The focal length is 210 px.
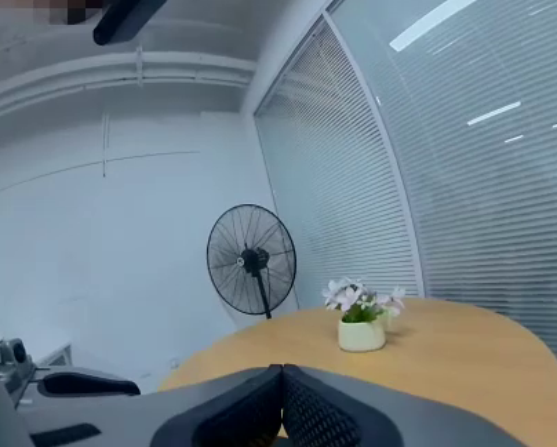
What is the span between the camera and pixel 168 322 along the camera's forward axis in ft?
4.731

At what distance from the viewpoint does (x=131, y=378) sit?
1.187 meters

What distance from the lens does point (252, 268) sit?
1.448m

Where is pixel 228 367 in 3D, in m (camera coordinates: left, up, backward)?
(0.147, -0.404, -0.493)

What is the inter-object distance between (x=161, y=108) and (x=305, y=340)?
2344 mm

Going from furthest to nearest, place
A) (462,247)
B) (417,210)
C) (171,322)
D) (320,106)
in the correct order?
1. (171,322)
2. (320,106)
3. (417,210)
4. (462,247)

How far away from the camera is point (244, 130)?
211.7cm

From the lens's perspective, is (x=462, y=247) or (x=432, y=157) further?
(x=432, y=157)

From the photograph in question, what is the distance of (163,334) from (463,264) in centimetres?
196.6

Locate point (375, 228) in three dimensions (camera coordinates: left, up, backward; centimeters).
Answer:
(-48.2, -1.4, -98.4)

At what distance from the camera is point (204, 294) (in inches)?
63.36

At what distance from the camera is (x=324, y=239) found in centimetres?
131.3

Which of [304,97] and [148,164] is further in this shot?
[148,164]

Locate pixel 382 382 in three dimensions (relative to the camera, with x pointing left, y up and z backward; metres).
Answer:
(-0.204, -0.299, -0.301)

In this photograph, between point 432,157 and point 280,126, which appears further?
point 280,126

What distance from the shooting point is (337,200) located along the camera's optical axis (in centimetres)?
119.6

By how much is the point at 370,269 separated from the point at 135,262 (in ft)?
5.513

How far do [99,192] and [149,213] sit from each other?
48.1 centimetres

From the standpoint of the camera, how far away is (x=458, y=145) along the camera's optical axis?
0.617 m

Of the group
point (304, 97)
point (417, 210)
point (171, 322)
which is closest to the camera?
point (417, 210)

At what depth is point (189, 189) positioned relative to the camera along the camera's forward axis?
177.3 centimetres

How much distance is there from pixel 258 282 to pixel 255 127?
4.684 ft

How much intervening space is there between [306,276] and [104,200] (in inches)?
69.63
